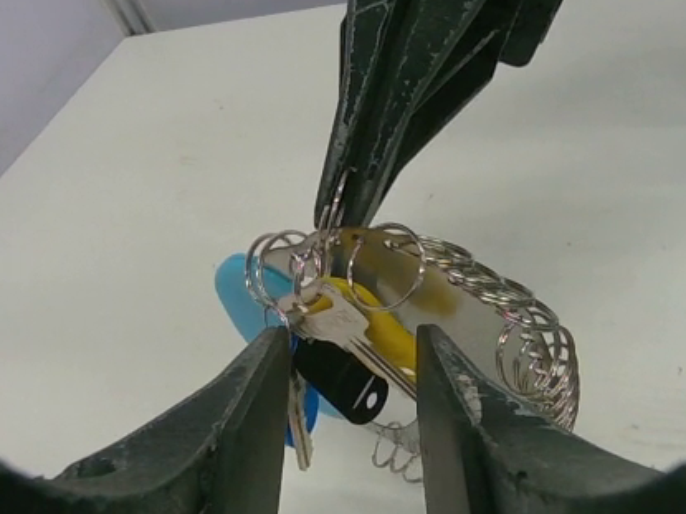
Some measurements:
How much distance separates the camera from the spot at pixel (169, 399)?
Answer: ~41.6 cm
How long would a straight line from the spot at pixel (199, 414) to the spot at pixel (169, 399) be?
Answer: ~34.1 cm
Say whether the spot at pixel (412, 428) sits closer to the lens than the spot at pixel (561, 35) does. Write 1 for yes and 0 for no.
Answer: 1
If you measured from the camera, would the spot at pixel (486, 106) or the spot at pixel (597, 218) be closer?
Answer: the spot at pixel (597, 218)
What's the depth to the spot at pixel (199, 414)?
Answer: ~9.4 cm
